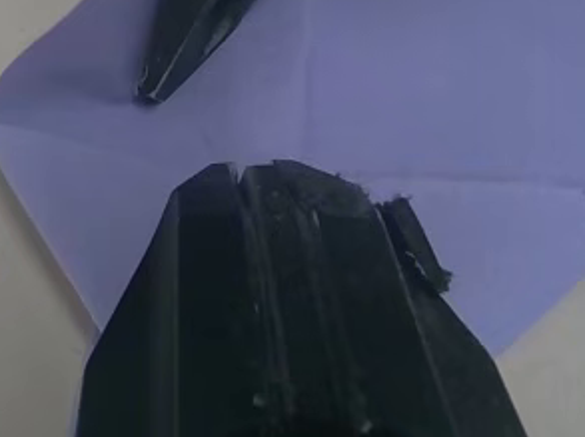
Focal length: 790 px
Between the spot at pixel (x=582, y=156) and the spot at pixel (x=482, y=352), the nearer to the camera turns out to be the spot at pixel (x=482, y=352).
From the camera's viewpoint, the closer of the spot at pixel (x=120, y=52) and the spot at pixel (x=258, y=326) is the spot at pixel (x=258, y=326).
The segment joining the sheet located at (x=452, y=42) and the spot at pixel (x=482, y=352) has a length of 6.7 cm.
